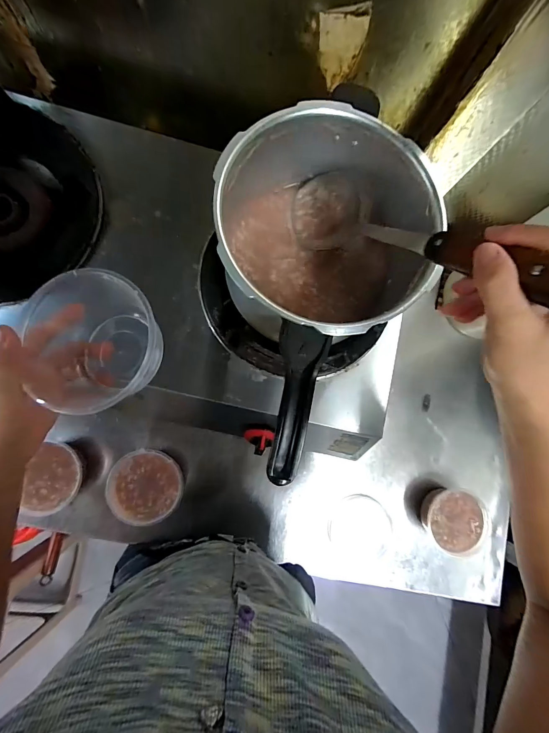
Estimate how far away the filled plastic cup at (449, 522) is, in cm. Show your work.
Endpoints: (453, 489), (452, 555)
True size ≈ 12.3 cm
Size in pixels = √((453 − 452)² + (555 − 489)²) = 66 px
Focal length ≈ 320 px
Depth = focal length × true size ÷ size in pixels = 320 × 12.3 ÷ 66 = 59.6 cm
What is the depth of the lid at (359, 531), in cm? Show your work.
Endpoints: (359, 493), (359, 559)
True size ≈ 12.5 cm
Size in pixels = 559 − 493 = 66 px
Depth = focal length × true size ÷ size in pixels = 320 × 12.5 ÷ 66 = 60.6 cm
